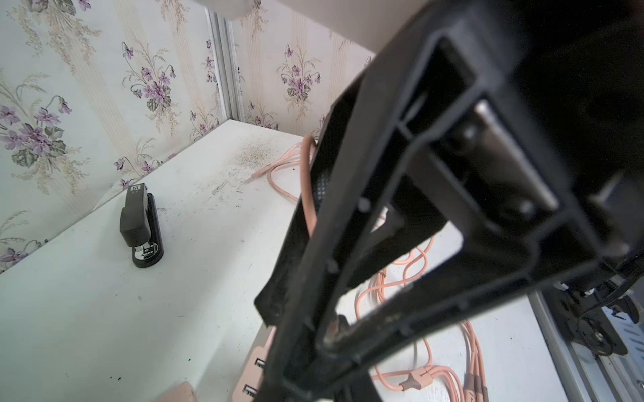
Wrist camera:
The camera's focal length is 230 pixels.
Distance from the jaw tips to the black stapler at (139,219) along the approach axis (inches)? approximately 7.7 in
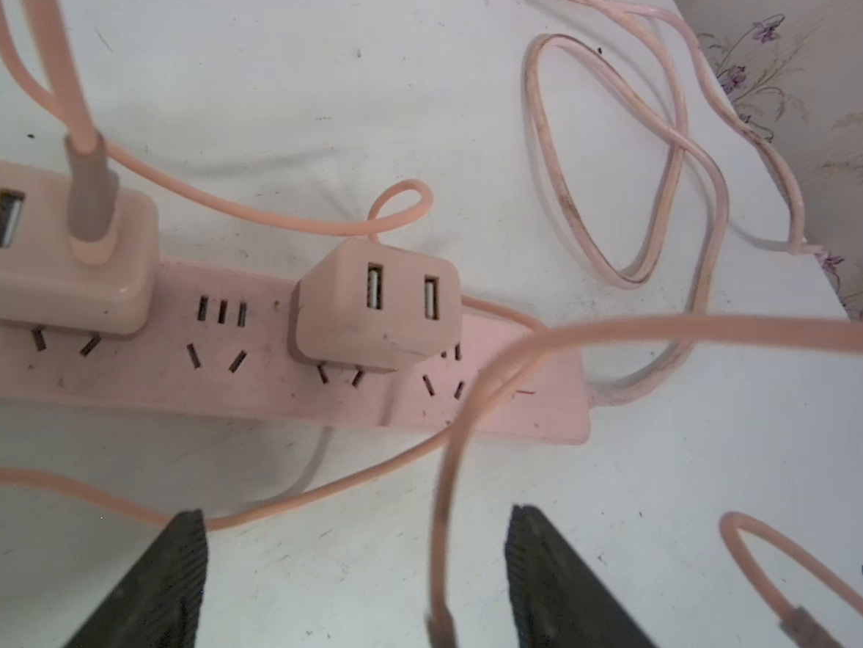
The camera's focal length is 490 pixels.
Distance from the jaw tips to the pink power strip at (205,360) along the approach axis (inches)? approximately 2.4 in
